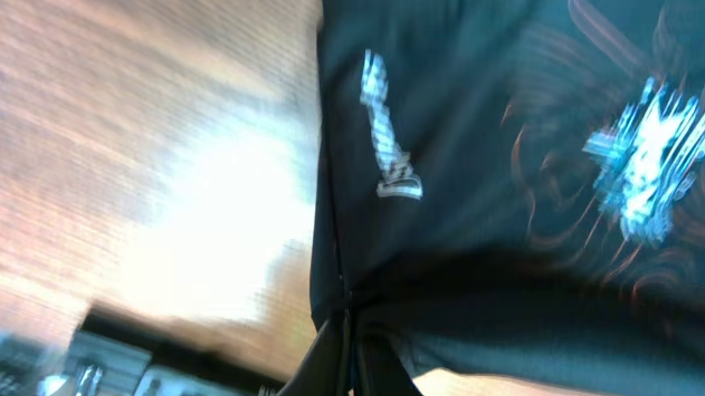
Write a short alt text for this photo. A blurry close-up of dark fabric with pale printed designs lying on a shiny wooden table, with dark gripper tips at the bottom edge.
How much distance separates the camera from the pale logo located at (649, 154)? 18.6 centimeters.
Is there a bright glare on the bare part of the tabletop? Yes, a bright patch of light reflects off the tabletop.
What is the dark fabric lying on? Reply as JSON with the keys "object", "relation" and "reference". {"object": "dark fabric", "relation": "on", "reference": "wooden table"}
